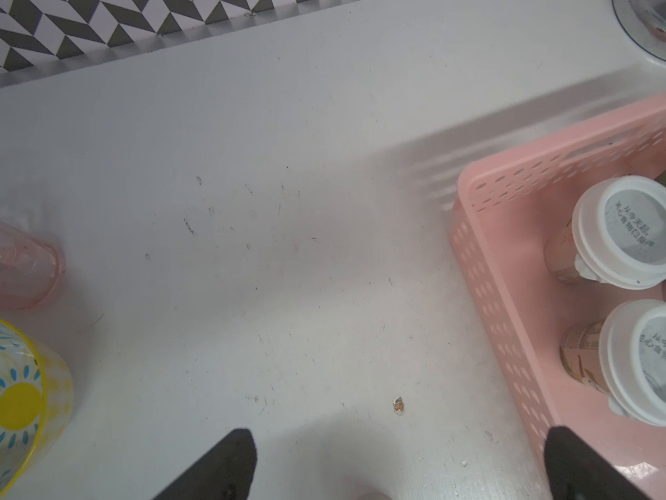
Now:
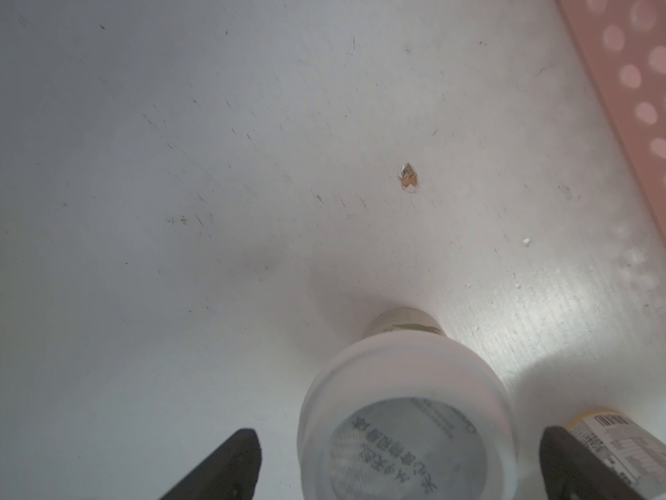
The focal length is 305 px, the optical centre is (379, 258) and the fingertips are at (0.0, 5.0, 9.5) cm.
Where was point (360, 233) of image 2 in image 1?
[362, 433]
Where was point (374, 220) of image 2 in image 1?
[373, 427]
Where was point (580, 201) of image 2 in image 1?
[498, 444]
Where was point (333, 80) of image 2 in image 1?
[368, 342]
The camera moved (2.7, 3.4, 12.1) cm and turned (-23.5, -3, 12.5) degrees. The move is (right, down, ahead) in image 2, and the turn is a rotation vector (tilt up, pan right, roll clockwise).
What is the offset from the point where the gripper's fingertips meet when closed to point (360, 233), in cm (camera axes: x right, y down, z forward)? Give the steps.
Same point in image 1: (362, 433)
Lens distortion: small, but non-square pixels can throw off triangulation
Estimated depth ≈ 15.3 cm
Right of the camera = (x - centre x) × depth / focal length = (360 - 379) × 15.3 / 305 = -1.0 cm
Down from the camera = (y - centre y) × depth / focal length = (233 - 258) × 15.3 / 305 = -1.3 cm
From the fingertips = (right, down, depth) - fingertips = (-1.0, -1.3, 15.3) - (0.0, 5.0, 9.5) = (-1.0, -6.3, 5.8) cm
Would the fingertips close on that exact spot? no
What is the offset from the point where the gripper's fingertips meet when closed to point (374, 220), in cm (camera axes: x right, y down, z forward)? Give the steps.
Same point in image 1: (373, 427)
Lens distortion: small, but non-square pixels can throw off triangulation
Estimated depth ≈ 15.1 cm
Right of the camera = (x - centre x) × depth / focal length = (374 - 379) × 15.1 / 305 = -0.2 cm
Down from the camera = (y - centre y) × depth / focal length = (220 - 258) × 15.1 / 305 = -1.9 cm
From the fingertips = (right, down, depth) - fingertips = (-0.2, -1.9, 15.1) - (0.0, 5.0, 9.5) = (-0.2, -6.9, 5.6) cm
Would the fingertips close on that exact spot? no
